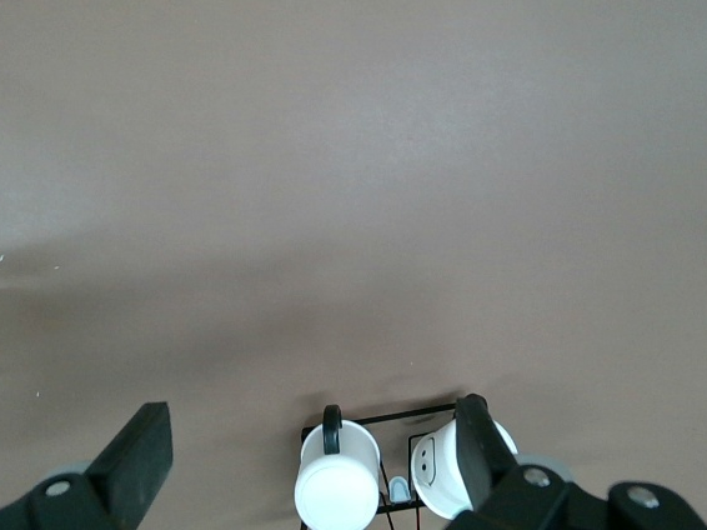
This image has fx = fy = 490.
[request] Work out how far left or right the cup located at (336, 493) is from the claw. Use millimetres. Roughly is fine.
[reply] right: 4
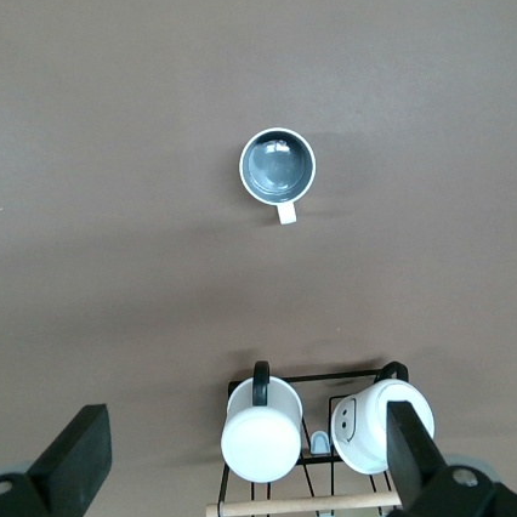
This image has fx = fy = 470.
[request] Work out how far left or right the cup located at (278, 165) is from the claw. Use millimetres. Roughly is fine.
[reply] right: 13
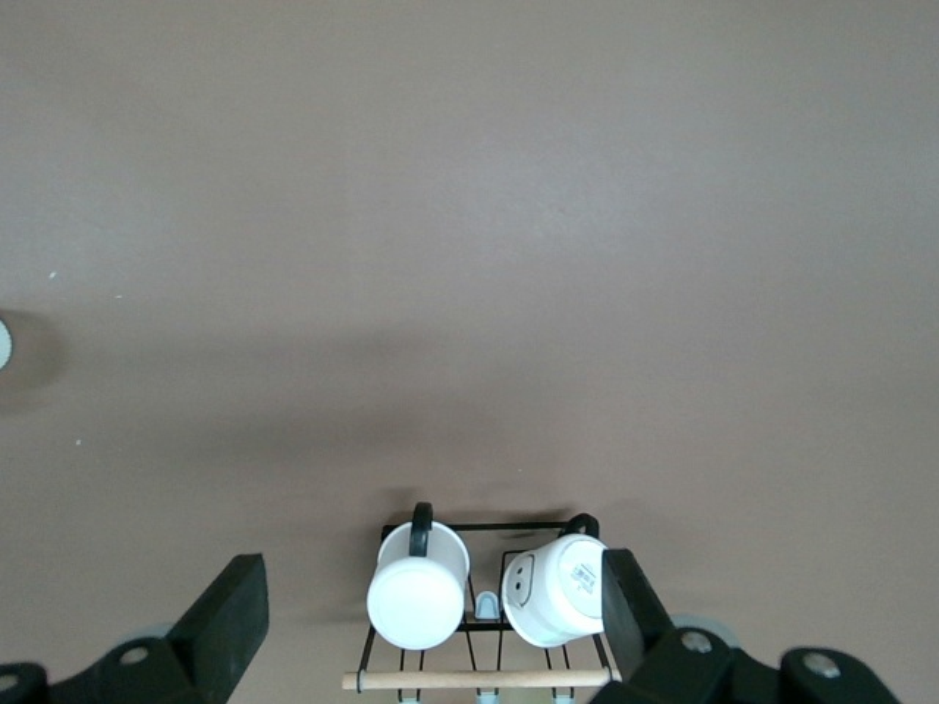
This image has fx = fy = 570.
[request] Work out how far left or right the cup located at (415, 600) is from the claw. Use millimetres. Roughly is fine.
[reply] left: 36
